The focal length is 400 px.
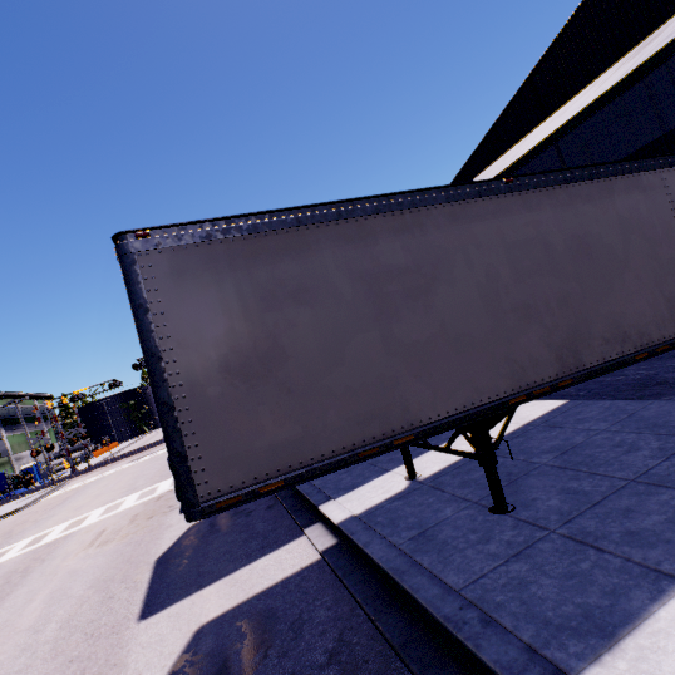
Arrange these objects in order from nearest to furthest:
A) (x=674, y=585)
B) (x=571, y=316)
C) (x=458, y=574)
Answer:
(x=674, y=585), (x=458, y=574), (x=571, y=316)

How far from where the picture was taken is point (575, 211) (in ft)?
19.0

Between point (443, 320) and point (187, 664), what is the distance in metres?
5.01

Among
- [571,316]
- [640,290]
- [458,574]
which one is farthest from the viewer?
[640,290]

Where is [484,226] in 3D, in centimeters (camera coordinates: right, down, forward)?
(186, -140, 525)

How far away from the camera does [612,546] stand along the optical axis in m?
3.71

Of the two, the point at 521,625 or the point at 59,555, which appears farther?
the point at 59,555

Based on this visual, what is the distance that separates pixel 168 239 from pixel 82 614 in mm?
7149

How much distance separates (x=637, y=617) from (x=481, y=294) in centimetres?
336

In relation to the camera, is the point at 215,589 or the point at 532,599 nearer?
the point at 532,599

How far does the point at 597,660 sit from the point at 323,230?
14.0 feet

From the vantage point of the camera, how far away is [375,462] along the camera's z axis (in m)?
8.63

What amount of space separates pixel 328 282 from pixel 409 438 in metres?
1.94

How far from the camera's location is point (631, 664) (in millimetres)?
2592

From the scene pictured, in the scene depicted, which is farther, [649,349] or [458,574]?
[649,349]

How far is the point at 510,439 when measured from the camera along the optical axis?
7.22m

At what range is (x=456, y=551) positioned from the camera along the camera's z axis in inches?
175

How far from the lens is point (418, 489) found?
6428 millimetres

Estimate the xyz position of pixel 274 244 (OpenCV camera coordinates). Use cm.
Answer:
(-69, -100, 431)

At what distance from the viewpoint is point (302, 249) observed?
14.5 feet

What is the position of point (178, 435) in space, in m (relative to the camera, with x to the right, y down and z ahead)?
(-1.51, 0.94, 3.71)

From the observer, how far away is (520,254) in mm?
5366

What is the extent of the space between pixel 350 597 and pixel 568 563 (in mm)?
2424
